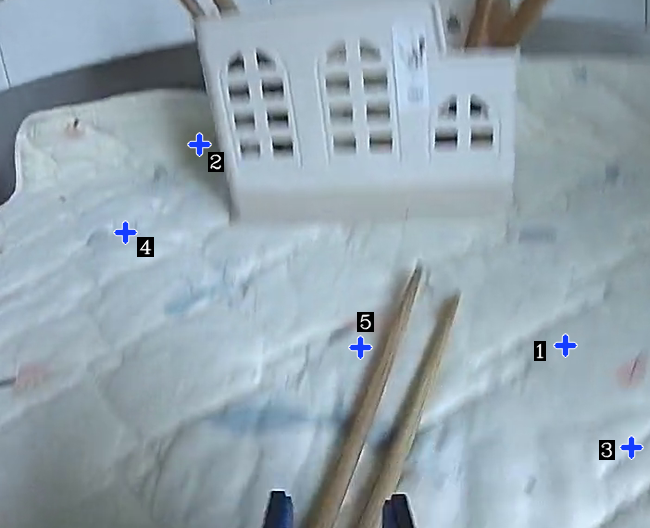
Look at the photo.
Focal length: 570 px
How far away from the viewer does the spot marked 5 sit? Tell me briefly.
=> The depth of the spot marked 5 is 255 mm.
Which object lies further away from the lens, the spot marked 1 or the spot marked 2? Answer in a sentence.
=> Of the pair the spot marked 1 and the spot marked 2, the one farther out is the spot marked 2.
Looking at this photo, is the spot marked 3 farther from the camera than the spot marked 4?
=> no
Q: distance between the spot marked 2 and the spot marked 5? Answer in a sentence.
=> The distance of the spot marked 2 from the spot marked 5 is about 342 mm.
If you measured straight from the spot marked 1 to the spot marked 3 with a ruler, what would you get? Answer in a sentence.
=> The spot marked 1 and the spot marked 3 are 64 mm apart.
